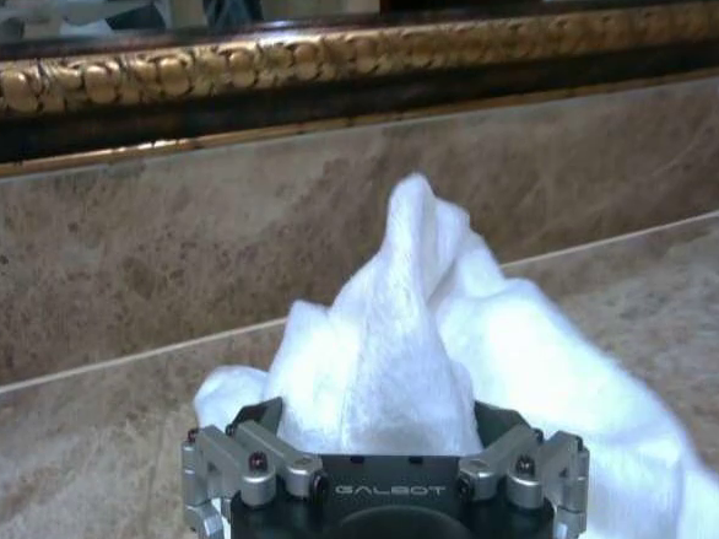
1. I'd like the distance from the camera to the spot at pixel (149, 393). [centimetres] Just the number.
29
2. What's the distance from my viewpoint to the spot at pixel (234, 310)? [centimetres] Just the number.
31
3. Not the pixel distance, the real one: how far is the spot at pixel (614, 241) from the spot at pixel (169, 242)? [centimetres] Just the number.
41
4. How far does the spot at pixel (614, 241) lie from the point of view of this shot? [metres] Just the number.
0.40
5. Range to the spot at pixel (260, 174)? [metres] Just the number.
0.27
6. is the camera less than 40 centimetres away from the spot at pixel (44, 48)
Yes.
